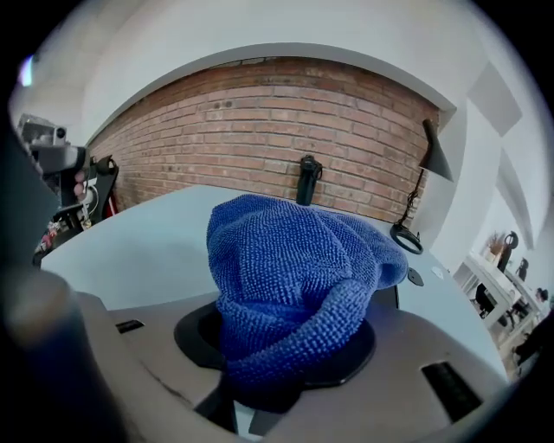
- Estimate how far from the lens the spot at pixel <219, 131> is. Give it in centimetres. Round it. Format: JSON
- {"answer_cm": 57}
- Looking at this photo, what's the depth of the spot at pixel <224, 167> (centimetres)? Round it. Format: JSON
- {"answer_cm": 64}
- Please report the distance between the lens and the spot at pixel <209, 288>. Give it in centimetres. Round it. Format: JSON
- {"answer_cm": 18}
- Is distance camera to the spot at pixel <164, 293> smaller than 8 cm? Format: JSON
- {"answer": false}
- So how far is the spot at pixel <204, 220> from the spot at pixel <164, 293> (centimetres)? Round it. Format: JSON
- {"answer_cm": 24}
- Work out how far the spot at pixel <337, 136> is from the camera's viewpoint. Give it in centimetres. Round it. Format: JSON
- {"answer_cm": 47}
